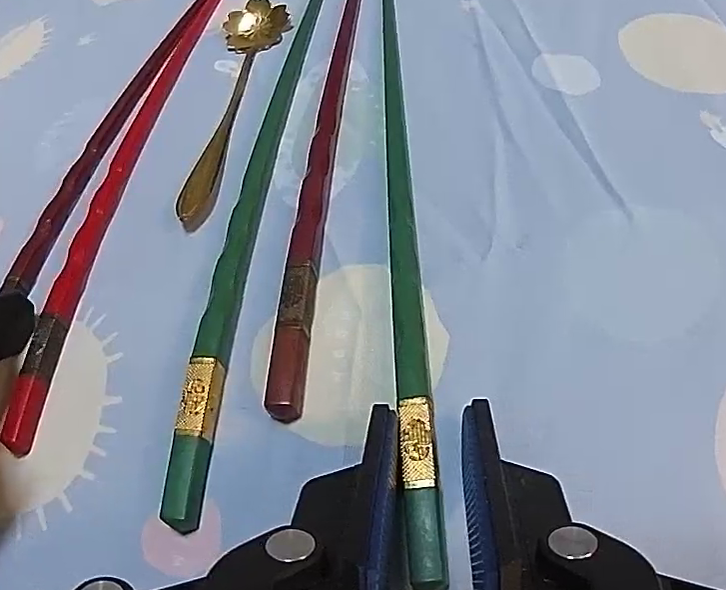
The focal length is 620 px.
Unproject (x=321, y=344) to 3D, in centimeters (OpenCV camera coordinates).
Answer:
(-1.0, 1.2, 14.5)

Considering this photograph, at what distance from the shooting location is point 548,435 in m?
0.12

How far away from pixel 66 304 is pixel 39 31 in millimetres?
218

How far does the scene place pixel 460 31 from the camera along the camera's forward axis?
214 mm

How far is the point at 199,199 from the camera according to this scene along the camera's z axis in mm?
178

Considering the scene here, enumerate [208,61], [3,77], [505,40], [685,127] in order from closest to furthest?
[685,127] → [505,40] → [208,61] → [3,77]

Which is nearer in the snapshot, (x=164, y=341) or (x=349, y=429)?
(x=349, y=429)

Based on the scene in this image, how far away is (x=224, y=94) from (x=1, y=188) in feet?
0.31

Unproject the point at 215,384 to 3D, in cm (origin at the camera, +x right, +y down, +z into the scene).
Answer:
(-3.4, 2.1, 13.9)

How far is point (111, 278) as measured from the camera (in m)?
0.17

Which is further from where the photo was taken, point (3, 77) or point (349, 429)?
point (3, 77)

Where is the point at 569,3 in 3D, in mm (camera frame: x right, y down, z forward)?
(81, -117, 219)

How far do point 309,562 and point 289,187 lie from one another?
0.12 meters

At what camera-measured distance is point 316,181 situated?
17.5 cm

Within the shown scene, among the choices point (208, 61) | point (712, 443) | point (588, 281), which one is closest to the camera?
point (712, 443)

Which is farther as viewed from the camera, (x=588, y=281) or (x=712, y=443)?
(x=588, y=281)

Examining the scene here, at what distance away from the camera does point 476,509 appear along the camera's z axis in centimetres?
9.6

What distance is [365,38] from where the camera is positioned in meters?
0.22

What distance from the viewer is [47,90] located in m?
0.25

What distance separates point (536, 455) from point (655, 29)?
0.17 meters

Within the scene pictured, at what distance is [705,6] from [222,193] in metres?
0.21

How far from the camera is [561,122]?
0.18 meters
